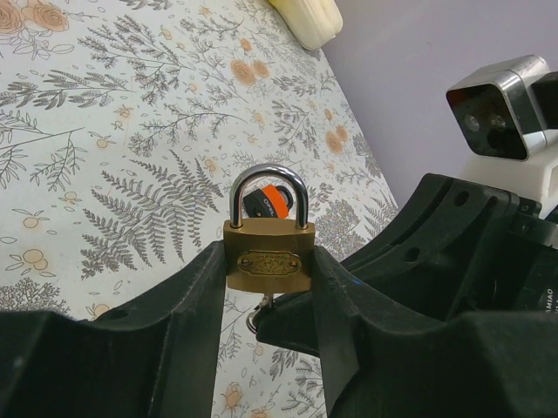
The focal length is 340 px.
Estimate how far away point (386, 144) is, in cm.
63.7
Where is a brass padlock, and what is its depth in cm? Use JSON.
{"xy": [268, 250], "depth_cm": 13.5}
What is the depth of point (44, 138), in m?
0.260
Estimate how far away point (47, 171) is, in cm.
25.5
